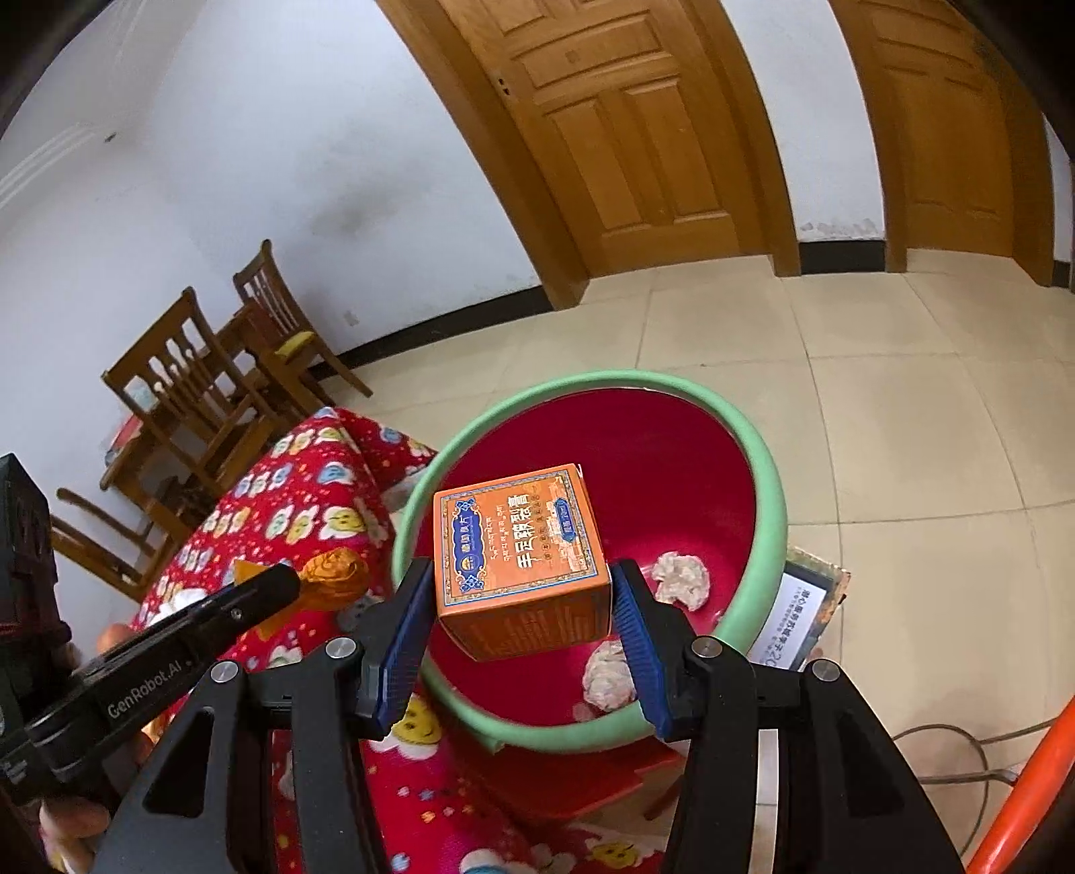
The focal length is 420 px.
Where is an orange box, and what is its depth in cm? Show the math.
Pixel: (524, 581)
Edges: (437, 583), (601, 548)
Size in the image = sqrt((601 - 437)**2 + (583 - 548)**2) = 168 px
Actual size ~ 4.5 cm
Distance from the camera = focal length * actual size / size in the image = 420 * 4.5 / 168 = 11.2 cm
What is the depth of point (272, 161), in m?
1.268
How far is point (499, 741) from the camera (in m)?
0.183
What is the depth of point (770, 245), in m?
1.148
